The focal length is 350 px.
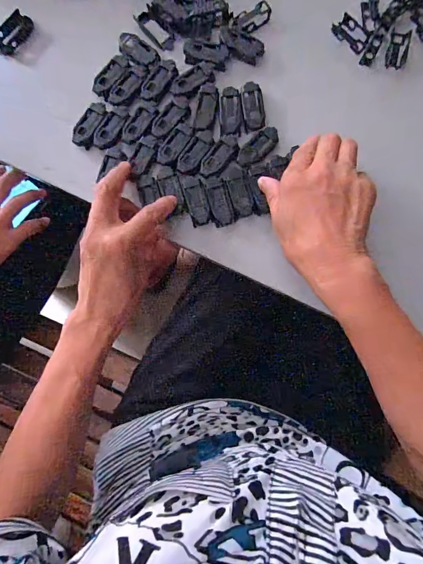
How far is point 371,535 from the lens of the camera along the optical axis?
21.0 cm

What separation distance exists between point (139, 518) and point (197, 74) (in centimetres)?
39.0

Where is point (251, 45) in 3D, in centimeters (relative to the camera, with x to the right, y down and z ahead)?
(4.2, -24.5, 36.8)

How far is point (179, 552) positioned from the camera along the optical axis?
0.612 ft

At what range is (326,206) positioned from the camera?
0.284 meters

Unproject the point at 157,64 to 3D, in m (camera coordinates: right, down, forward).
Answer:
(-0.056, -0.228, 0.372)

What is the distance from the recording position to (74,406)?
31.8 centimetres

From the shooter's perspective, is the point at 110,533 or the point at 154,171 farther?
the point at 154,171

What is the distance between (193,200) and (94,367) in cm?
18.4

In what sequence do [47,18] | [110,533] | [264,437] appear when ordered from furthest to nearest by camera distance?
[47,18]
[264,437]
[110,533]

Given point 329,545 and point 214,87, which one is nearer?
point 329,545

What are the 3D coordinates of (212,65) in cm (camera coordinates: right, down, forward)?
(0.1, -22.5, 36.9)

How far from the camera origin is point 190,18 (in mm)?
369

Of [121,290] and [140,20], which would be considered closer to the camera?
[121,290]

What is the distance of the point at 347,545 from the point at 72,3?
1.831 feet

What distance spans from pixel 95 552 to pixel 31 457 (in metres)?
0.146

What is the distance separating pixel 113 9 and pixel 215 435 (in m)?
0.484

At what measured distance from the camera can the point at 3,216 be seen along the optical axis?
0.422m

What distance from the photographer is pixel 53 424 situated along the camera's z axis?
1.017 ft

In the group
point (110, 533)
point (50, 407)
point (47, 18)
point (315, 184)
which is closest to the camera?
point (110, 533)

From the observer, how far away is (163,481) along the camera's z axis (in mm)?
234

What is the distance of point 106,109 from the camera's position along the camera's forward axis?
0.371 metres

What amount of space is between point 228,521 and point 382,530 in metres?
0.091
